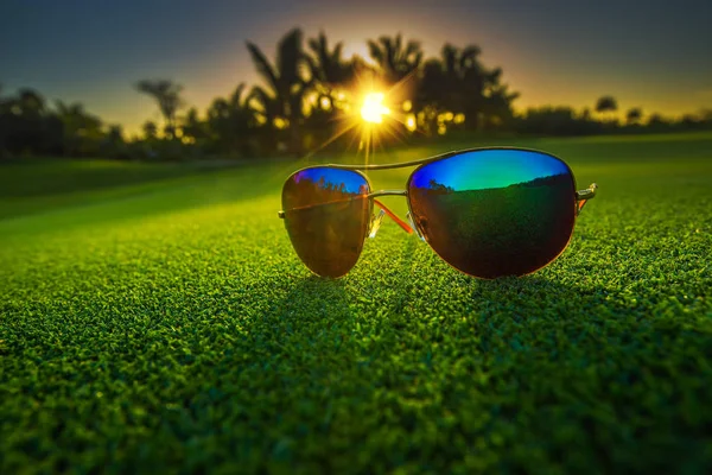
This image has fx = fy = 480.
the lens rim near (488,150) physical width - 6 cm
the orange mirrored lens near (326,217) width, estimated - 5 cm
